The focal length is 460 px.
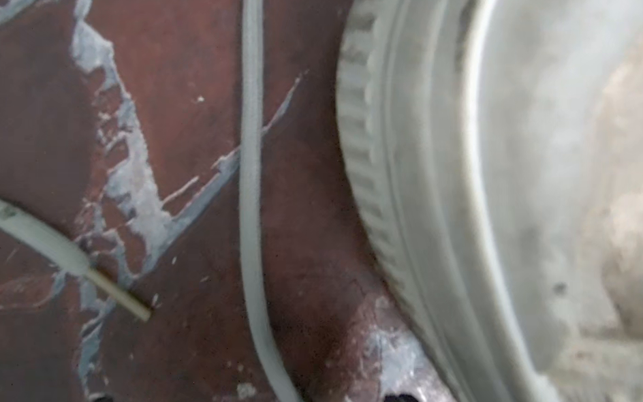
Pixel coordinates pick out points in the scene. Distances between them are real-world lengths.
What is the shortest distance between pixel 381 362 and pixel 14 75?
0.113 meters

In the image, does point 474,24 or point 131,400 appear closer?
point 474,24

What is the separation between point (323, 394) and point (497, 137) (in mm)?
79

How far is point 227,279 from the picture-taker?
113 millimetres

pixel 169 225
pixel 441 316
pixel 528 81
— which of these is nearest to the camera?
pixel 528 81

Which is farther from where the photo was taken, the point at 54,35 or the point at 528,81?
the point at 54,35

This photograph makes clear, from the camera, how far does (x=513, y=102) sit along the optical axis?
0.213ft

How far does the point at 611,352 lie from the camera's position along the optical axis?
0.076 meters

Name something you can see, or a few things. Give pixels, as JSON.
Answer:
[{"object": "loose lace", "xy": [251, 65]}]

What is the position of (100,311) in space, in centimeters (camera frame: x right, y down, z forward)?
(-5.6, 2.6, 11.1)

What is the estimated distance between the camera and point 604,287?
0.076 m

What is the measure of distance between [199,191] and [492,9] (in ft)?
0.243

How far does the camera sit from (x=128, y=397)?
0.114 metres

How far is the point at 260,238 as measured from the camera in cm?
11.3

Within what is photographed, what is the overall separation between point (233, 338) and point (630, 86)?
9.2cm

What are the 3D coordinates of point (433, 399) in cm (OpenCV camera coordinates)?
(2.6, 4.5, 12.2)

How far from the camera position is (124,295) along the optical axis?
0.354 feet

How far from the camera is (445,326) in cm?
8.5
